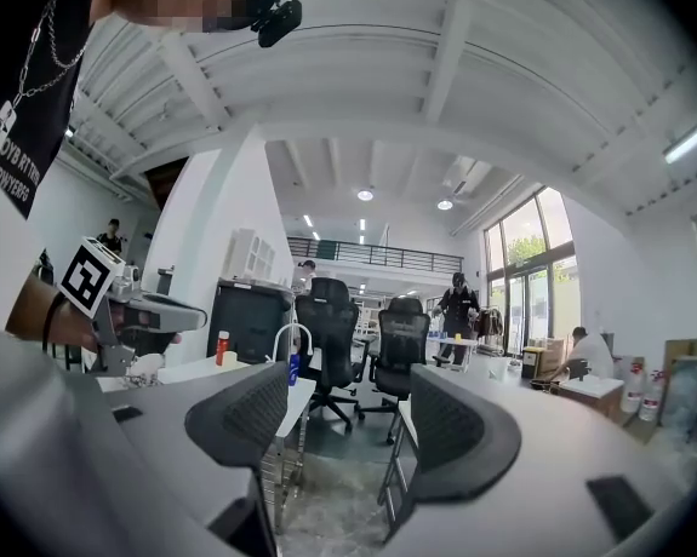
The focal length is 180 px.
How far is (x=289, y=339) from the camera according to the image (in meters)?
1.486

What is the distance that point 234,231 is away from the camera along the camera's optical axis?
2453 millimetres

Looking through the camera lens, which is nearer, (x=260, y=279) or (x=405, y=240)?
(x=260, y=279)

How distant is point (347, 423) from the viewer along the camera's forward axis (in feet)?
3.989

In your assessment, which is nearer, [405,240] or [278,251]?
[278,251]

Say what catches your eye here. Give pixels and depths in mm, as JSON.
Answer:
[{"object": "red bottle", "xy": [223, 345], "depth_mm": 969}]

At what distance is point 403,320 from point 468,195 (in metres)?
6.419

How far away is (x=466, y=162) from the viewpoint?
4187mm

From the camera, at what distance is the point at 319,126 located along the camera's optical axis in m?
1.243

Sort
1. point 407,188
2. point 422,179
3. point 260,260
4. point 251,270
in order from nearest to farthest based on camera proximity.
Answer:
point 251,270
point 260,260
point 422,179
point 407,188

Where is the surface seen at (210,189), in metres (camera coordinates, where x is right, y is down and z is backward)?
(-1.017, -0.657, -1.061)

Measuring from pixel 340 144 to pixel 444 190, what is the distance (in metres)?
4.329

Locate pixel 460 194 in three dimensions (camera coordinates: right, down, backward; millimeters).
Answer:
(4105, -3069, -5738)

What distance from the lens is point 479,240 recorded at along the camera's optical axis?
6.051m

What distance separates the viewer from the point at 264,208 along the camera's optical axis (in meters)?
3.240

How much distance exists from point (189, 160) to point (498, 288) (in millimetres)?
8011

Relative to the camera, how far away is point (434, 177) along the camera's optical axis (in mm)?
5842

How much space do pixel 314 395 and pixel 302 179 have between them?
7967 mm
